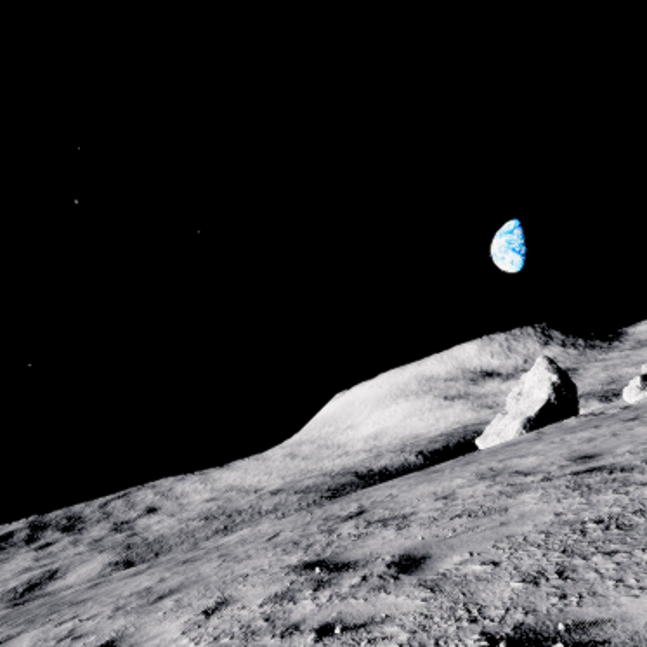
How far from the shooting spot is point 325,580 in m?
4.58

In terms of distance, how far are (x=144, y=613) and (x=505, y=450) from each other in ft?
33.4

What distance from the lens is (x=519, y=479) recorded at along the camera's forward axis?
7.21 meters

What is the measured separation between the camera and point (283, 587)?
485 cm

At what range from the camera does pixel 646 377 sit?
17017 millimetres

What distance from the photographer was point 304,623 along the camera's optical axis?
335cm

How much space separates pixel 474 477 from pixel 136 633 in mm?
6290

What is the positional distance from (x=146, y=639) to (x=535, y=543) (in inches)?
128

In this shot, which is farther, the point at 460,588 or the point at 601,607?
the point at 460,588

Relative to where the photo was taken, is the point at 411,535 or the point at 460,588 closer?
the point at 460,588

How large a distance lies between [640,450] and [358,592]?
4.24 meters

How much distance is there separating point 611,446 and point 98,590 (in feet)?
33.7

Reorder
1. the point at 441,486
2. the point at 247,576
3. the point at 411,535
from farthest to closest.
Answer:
the point at 441,486 → the point at 247,576 → the point at 411,535

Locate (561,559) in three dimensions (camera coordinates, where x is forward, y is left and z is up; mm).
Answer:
(3146, -1355, -1390)

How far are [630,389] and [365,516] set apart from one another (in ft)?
39.3

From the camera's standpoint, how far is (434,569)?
12.2 feet

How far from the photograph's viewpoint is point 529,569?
10.2ft

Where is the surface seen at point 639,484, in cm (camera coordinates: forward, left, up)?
(457, -253, -136)

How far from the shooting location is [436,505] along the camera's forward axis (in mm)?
7312

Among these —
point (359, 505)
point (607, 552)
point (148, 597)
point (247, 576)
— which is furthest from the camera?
point (359, 505)

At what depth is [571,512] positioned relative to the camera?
4.27 meters

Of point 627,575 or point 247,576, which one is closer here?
point 627,575

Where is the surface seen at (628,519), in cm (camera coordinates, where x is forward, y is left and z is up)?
(360, -195, -130)
